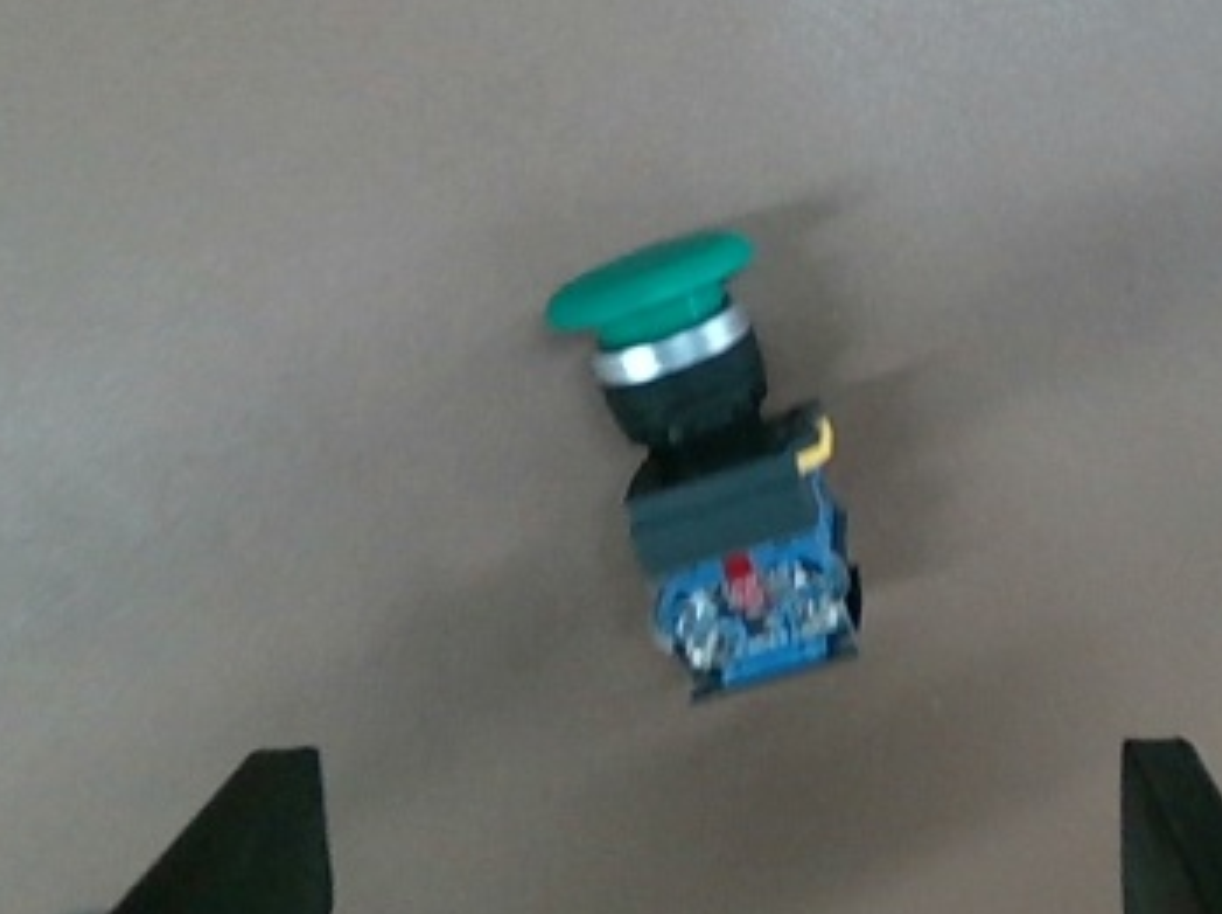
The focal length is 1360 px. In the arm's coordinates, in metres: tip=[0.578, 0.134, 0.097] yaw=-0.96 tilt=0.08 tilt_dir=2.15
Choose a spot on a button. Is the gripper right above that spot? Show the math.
Button: pixel (712, 471)
Going straight down, the gripper lands at: (781, 562)
Offset right in the picture ≈ -0.012 m
Offset up in the picture ≈ 0.016 m
Picture right, in the arm's axes = (cos(yaw), sin(yaw)) = (cos(-0.96), sin(-0.96)) = (0.574, -0.819)
Picture up, in the arm's axes = (-sin(yaw), cos(yaw)) = (0.819, 0.574)
Move = offset right * picture right + offset up * picture up = -0.012 * (0.574, -0.819) + 0.016 * (0.819, 0.574) = (0.006, 0.019) m
New position = tip + move = (0.578, 0.134) + (0.006, 0.019) = (0.584, 0.153) m
Length of the move = sqrt(0.006^2 + 0.019^2) = 0.01992 m
Lined up (within 0.02 m)? 0.01992 < 0.02, so yes
